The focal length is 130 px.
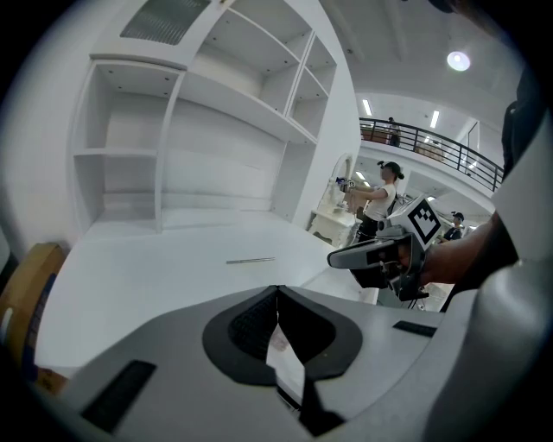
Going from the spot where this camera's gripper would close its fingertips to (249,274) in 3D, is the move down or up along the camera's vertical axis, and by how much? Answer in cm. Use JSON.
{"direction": "down", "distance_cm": 8.5}

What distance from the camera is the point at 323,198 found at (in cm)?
157.1

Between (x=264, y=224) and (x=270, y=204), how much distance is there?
31.0 centimetres

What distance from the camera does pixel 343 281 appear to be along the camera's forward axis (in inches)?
22.71

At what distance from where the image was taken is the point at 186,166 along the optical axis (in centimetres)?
51.1

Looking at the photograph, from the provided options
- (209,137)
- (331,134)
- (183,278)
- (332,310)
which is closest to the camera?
(332,310)

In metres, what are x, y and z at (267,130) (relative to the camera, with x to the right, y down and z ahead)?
(-0.047, -0.534, 0.672)

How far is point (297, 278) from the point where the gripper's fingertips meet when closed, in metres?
0.285

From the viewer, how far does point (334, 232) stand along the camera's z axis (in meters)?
1.359

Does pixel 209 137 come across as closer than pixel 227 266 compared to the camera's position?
No

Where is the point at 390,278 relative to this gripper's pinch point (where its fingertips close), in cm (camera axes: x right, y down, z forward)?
(17.8, 3.7, 5.0)

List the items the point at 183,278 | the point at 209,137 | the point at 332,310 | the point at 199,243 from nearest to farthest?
the point at 332,310, the point at 183,278, the point at 199,243, the point at 209,137

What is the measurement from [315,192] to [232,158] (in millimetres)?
1010

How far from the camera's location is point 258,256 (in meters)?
0.413

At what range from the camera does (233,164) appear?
2.177ft

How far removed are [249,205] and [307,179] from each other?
39.9 centimetres

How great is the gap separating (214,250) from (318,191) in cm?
131.1

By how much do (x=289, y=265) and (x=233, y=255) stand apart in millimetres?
182

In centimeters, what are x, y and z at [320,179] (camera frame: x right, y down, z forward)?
(49.4, -46.8, 134.0)

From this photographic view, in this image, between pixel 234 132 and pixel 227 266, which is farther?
pixel 234 132

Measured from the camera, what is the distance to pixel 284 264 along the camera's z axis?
0.415m

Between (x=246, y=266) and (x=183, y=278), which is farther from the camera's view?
(x=246, y=266)

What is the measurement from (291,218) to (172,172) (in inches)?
28.00

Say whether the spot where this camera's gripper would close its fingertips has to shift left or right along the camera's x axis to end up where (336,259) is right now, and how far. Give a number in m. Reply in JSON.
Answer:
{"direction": "right", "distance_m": 0.087}

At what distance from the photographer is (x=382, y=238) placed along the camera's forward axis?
0.188 meters

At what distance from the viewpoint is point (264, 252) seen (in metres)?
0.448

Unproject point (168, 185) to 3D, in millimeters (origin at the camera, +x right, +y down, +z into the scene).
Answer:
(-490, -169, 487)
